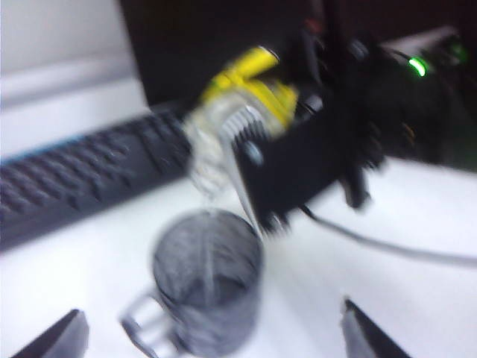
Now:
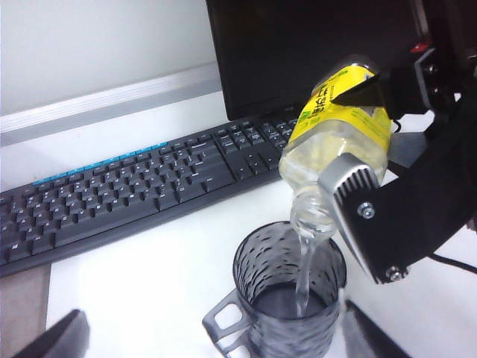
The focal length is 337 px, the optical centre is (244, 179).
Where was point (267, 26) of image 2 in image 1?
[180, 13]
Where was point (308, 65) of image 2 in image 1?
[226, 54]
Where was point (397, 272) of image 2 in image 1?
moved
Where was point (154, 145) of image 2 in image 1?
[69, 138]
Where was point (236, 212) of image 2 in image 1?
[162, 204]
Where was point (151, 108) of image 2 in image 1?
[63, 98]
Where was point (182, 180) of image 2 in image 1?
[103, 176]
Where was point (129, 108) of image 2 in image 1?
[37, 99]
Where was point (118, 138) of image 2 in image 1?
[26, 132]
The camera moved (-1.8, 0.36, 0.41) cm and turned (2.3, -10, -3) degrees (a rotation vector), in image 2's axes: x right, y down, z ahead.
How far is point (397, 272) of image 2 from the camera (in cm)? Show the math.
In image 1: it moved, so can't triangulate
Depth ≈ 14.2 cm
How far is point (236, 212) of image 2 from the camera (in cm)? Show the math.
In image 1: (162, 204)
Lens distortion: small
Corrected for the turn = (162, 204) rotated by (-2.3, 10, 3) degrees = (221, 214)
Shift in x = 221 - 236 = -15 px
Pixels from centre = 221 - 244 = -23 px
Depth = (focal length × move right - pixels from centre × move ahead) / shift = (337 × (-1.8) - (-23) × 0.41) / (-15) = (-606.6 - (-9.43)) / (-15) = -597.17 / (-15) = 39.8 cm
